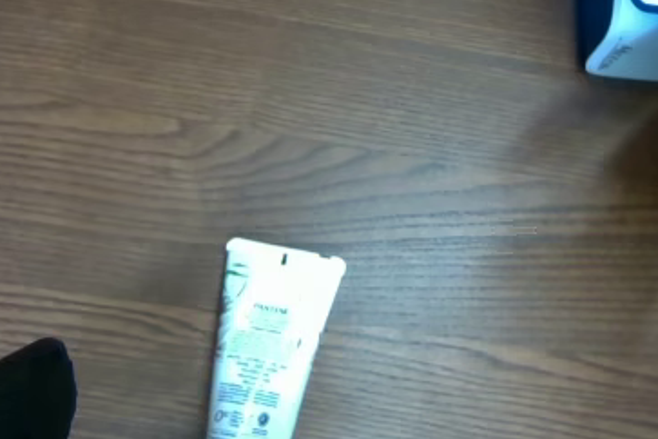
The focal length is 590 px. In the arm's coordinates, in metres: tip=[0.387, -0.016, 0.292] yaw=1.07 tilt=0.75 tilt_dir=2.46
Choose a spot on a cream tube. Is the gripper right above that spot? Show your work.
Cream tube: pixel (281, 282)
Spot straight below the gripper: (299, 342)
Gap right in the image ≈ -0.012 m
Gap up in the image ≈ 0.037 m
Image right, in the arm's axes = (cos(yaw), sin(yaw)) = (cos(1.07), sin(1.07)) = (0.480, 0.877)
Image up, in the arm's axes = (-sin(yaw), cos(yaw)) = (-0.877, 0.480)
Move = gap right * image right + gap up * image up = -0.012 * (0.480, 0.877) + 0.037 * (-0.877, 0.480) = (-0.038, 0.007) m
Goal = tip + move = (0.387, -0.016) + (-0.038, 0.007) = (0.349, -0.009) m
Distance to move = sqrt((-0.038)^2 + 0.007^2) = 0.039 m
Lined up (within 0.02 m)? 0.039 >= 0.02, so no
